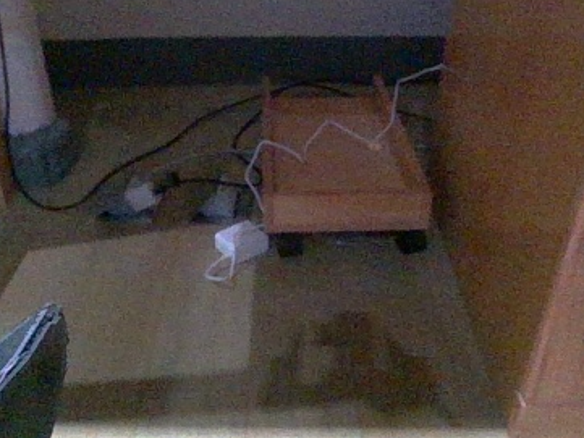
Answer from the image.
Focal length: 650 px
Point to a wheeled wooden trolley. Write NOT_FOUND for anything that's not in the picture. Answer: (343, 168)
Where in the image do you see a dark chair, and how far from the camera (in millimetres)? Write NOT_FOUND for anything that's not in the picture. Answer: NOT_FOUND
